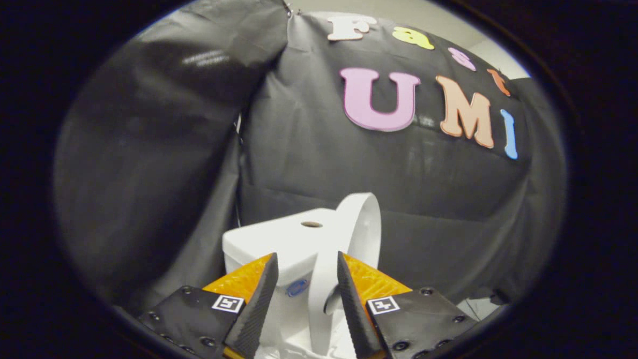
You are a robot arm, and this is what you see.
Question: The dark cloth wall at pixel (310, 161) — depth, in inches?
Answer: Around 24.5 in.

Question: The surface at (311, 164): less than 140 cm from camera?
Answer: Yes.

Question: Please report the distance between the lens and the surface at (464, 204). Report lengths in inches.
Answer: Around 20.5 in.

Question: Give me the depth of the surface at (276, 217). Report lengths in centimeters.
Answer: Around 62.6 cm.

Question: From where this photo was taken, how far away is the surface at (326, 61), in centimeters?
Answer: Around 60.1 cm.

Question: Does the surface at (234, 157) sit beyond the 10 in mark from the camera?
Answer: Yes.

